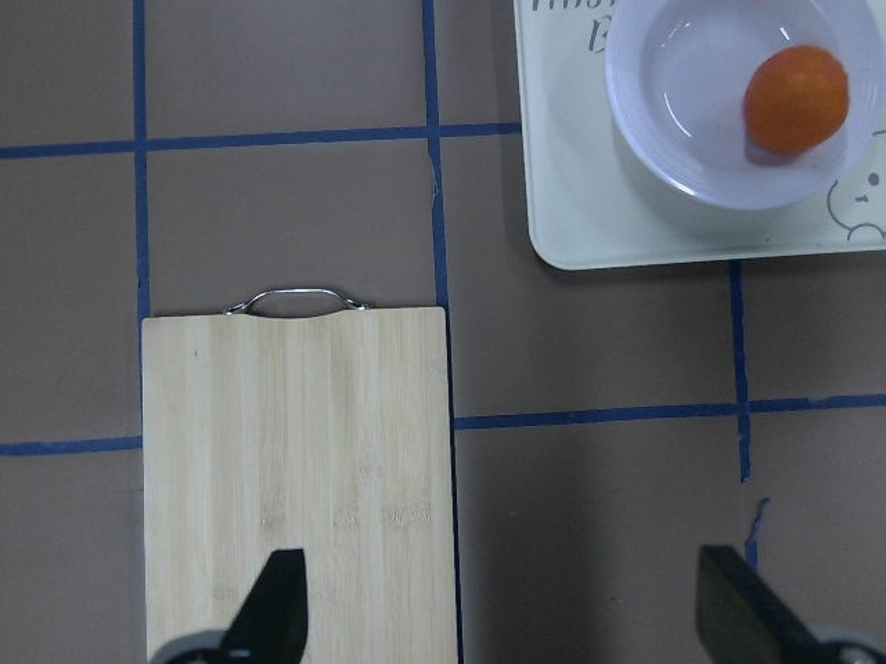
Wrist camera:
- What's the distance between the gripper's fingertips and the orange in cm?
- 44.3 cm
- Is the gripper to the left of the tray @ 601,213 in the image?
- yes
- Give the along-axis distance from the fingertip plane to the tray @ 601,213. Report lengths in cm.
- 37.9 cm
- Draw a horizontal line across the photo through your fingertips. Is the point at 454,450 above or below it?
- above
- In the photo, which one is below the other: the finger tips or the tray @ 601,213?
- the finger tips
